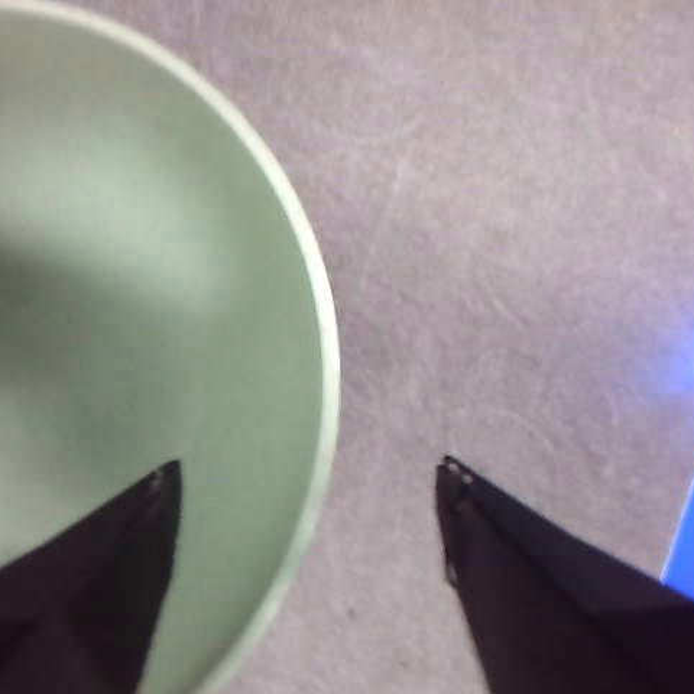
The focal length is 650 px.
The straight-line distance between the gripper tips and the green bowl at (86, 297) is 0.12m.
